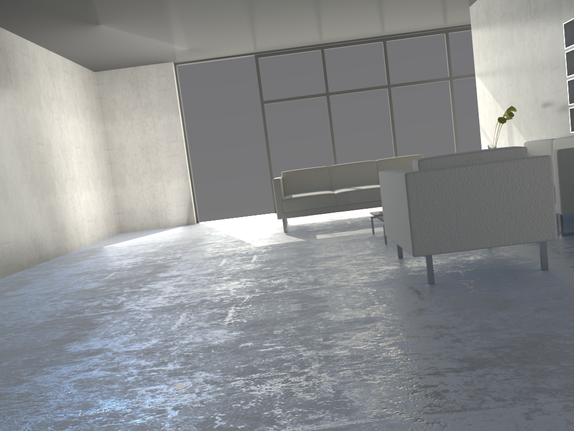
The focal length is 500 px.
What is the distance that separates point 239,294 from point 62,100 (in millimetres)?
4747

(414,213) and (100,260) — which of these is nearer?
(414,213)

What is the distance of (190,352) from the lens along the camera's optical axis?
2034 mm

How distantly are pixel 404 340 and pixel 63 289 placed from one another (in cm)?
282

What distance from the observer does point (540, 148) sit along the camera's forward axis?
4.69 m

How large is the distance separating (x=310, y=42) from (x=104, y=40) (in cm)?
296

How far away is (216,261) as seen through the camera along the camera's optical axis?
414 centimetres

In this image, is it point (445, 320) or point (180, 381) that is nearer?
point (180, 381)

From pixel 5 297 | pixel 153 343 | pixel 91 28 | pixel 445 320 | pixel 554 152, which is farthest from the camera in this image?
pixel 91 28

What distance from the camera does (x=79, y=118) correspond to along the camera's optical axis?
22.5 ft

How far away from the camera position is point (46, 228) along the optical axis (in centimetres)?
559

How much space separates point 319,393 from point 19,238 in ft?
14.8

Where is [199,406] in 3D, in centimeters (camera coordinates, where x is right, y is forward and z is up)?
(-27, 154, -59)

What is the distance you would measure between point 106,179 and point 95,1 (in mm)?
3267

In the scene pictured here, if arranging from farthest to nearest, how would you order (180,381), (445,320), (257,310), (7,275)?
1. (7,275)
2. (257,310)
3. (445,320)
4. (180,381)

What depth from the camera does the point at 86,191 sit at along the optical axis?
6.75 meters

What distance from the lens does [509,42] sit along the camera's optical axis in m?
5.58

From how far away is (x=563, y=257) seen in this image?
281 centimetres

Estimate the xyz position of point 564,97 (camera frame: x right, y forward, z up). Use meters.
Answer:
(2.58, 4.62, 1.10)

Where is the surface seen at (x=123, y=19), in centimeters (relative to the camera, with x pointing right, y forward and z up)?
(-177, 540, 212)

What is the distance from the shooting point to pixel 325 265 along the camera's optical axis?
3426 millimetres

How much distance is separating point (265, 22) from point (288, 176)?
195 cm

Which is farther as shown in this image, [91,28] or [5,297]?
[91,28]
